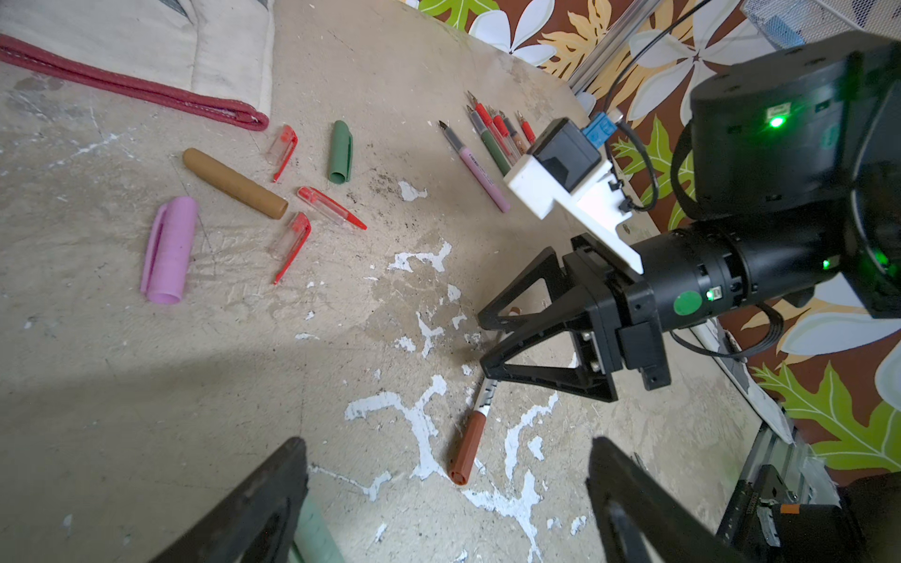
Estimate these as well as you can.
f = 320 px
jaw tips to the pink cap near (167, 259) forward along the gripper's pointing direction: 8.4 cm
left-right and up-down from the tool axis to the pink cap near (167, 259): 14.2 cm to the left and 2.4 cm up
